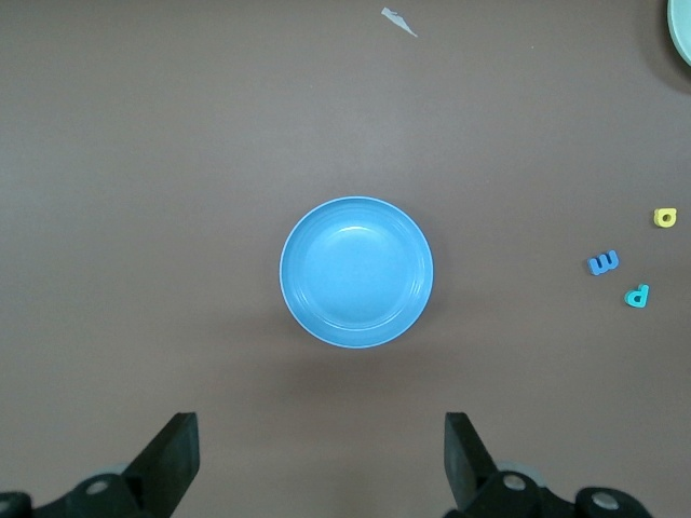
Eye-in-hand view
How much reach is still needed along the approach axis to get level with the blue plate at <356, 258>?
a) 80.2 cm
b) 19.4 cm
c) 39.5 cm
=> c)
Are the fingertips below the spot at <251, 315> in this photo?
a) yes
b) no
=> a)
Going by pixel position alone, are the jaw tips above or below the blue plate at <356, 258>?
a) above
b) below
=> b)
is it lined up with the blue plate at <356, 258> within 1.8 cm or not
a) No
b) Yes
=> a)
